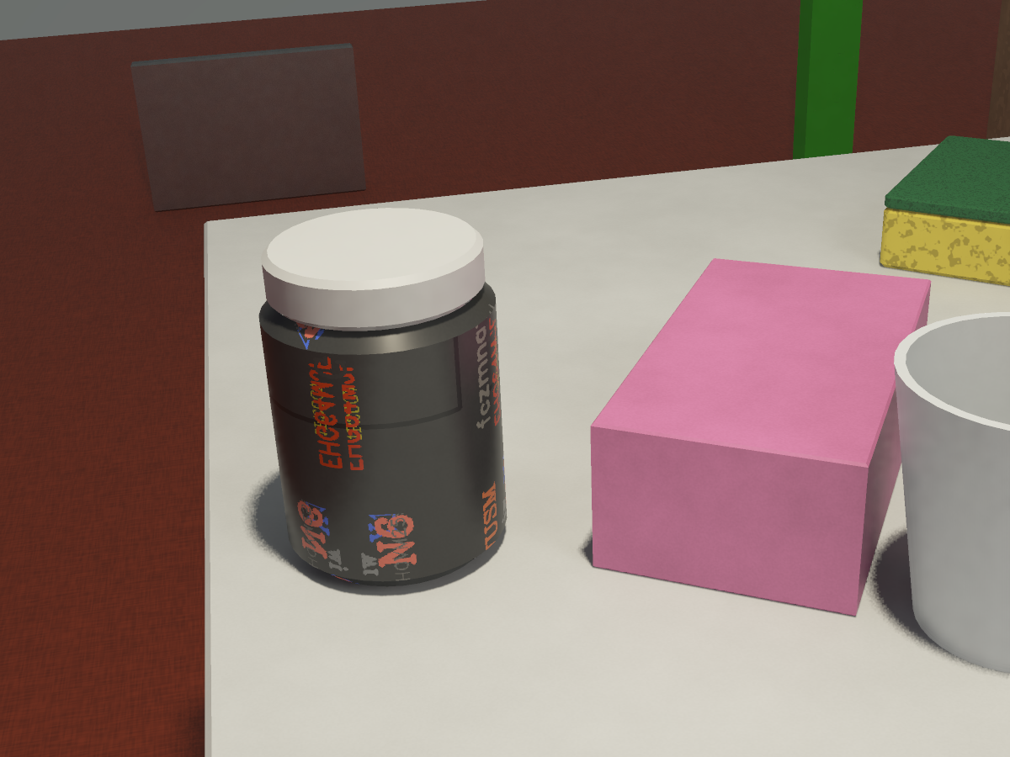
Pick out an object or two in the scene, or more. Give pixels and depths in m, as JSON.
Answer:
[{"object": "jar", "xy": [385, 393], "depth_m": 0.379}]

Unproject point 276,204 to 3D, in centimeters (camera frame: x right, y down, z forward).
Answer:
(-46.9, -35.7, 278.5)

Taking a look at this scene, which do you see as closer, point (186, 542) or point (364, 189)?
point (186, 542)

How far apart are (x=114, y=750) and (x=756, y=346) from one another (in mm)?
1043

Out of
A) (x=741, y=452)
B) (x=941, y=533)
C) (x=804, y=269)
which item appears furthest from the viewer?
(x=804, y=269)

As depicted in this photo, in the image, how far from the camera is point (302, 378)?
15.11 inches

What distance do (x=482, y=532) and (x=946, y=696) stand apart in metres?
0.141

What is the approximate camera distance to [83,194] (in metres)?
2.906

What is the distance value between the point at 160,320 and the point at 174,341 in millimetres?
99

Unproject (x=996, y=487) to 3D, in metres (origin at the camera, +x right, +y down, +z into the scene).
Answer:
(0.122, 0.027, 0.335)

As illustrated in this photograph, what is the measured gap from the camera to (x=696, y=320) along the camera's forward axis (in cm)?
46.1

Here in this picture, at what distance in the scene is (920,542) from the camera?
0.368 meters

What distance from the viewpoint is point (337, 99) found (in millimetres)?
2748

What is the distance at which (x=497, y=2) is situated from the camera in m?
4.687

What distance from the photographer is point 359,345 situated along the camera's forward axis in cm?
37.5

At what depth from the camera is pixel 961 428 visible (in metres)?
0.334

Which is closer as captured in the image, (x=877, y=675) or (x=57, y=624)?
(x=877, y=675)

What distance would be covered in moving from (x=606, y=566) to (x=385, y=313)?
0.357 feet
